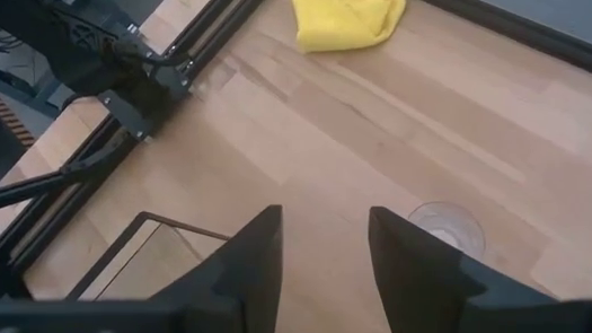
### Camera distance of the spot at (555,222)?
Looks like 38.9 centimeters.

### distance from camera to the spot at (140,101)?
57.0 centimeters from the camera.

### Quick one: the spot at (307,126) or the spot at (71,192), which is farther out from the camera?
The spot at (71,192) is the more distant one.

